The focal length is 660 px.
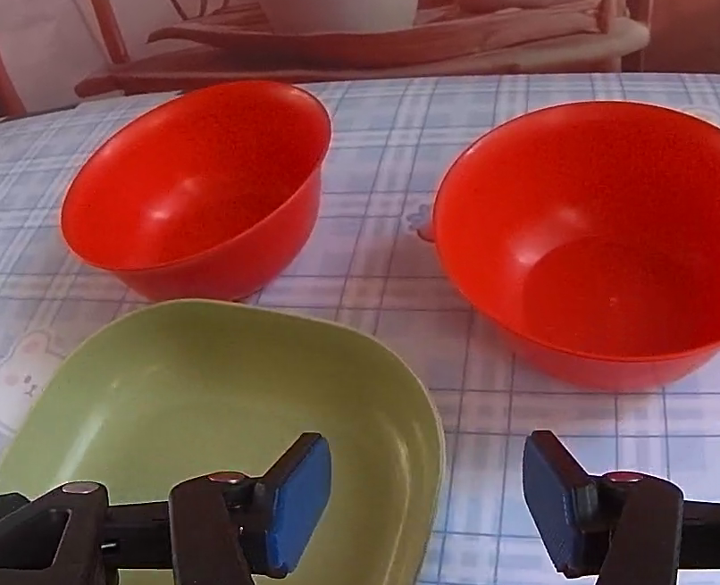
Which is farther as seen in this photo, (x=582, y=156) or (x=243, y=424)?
(x=582, y=156)

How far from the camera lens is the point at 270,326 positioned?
19.9 cm

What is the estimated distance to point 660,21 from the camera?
0.423 m

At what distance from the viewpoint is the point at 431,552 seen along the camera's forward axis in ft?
0.611

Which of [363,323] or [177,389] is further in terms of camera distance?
[363,323]

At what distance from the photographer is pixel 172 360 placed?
0.214 meters

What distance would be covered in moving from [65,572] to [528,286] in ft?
0.662

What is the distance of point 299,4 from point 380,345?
0.353 m

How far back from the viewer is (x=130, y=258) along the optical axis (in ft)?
0.919

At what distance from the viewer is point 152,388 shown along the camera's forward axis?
0.215 m

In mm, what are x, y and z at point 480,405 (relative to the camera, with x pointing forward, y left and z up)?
(220, -40, -38)

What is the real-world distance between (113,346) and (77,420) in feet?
0.090

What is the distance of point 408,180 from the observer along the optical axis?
305 millimetres

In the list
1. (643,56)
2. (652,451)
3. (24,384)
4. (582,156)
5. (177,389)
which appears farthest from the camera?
(643,56)

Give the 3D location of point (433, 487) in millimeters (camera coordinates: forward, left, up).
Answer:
(181, -20, -55)

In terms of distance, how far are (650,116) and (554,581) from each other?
16.6 cm

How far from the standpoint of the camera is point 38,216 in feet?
1.168

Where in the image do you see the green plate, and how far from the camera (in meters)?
(208,425), 0.207 meters
